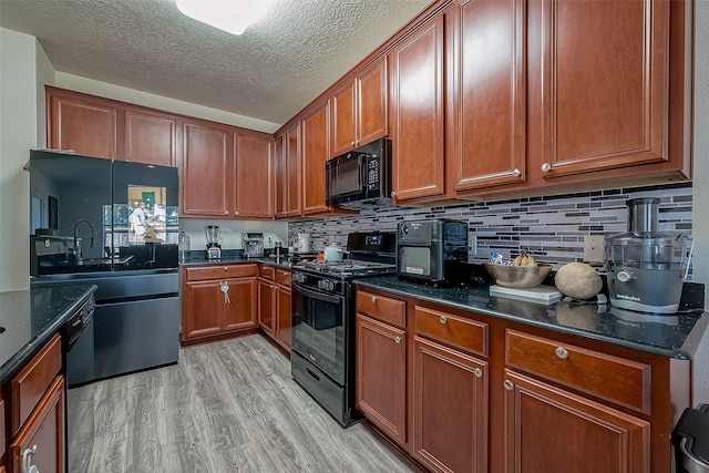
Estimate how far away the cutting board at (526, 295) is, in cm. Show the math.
Opposite edges: (489, 294), (562, 295)
Real span ≈ 30.8 cm
Span in pixels = √((562 - 489)² + (295 - 294)²) = 73 px
Focal length ≈ 310 px
Distance = focal length × real span / span in pixels = 310 × 30.8 / 73 = 130.8 cm
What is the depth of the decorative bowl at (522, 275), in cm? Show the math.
Opposite edges: (485, 269), (551, 269)
Real span ≈ 28.6 cm
Span in pixels = 551 - 485 = 66 px
Distance = focal length × real span / span in pixels = 310 × 28.6 / 66 = 134.3 cm
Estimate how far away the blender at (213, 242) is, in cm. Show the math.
Opposite edges: (212, 225), (213, 260)
Real span ≈ 40.3 cm
Span in pixels = √((213 - 212)² + (260 - 225)²) = 35 px
Distance = focal length × real span / span in pixels = 310 × 40.3 / 35 = 356.9 cm
